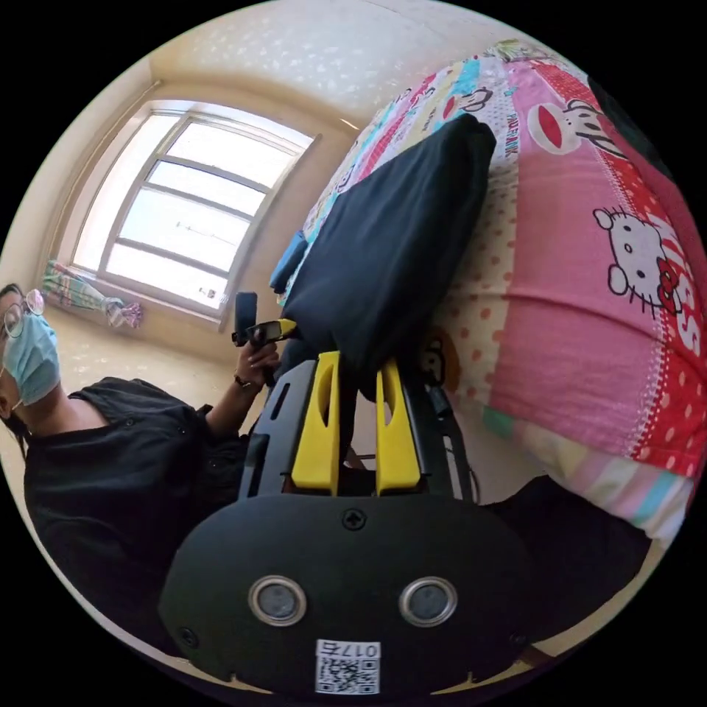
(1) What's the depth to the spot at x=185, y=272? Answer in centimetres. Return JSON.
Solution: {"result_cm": 126.4}
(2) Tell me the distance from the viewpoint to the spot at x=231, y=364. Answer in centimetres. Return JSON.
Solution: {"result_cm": 156.7}
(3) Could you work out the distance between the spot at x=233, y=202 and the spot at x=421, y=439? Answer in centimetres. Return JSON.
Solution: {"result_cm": 202.9}
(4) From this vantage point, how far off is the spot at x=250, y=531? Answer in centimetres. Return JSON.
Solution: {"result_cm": 3.9}
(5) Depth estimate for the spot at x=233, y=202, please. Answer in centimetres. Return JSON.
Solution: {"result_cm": 122.9}
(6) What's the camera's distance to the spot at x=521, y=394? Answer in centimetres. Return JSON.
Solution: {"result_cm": 10.8}
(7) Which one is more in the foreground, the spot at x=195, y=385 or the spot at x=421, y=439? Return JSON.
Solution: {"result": "spot at x=421, y=439"}
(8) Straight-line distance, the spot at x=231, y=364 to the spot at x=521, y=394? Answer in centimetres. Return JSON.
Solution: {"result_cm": 185.3}
